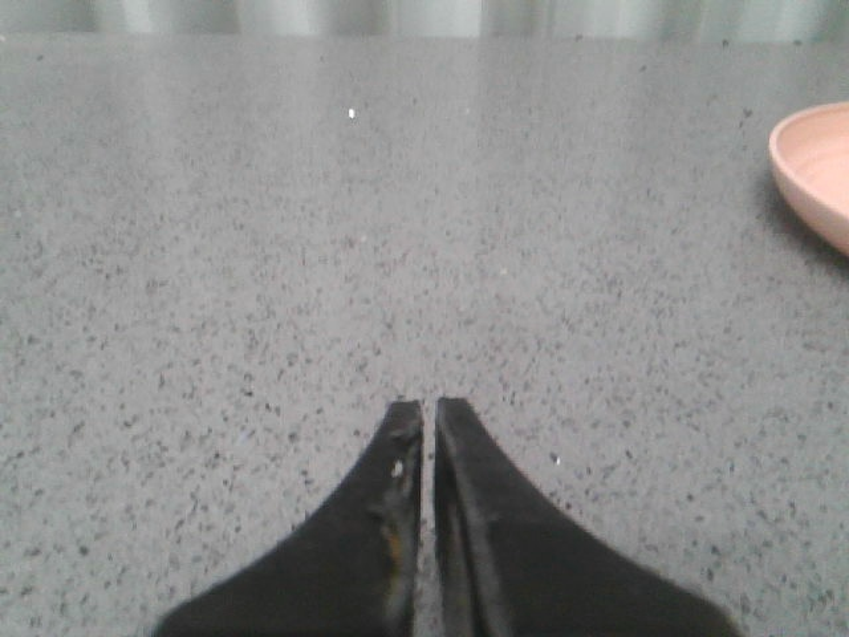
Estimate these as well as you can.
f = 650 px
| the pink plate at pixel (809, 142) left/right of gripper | right |
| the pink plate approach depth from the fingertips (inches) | 9.4 |
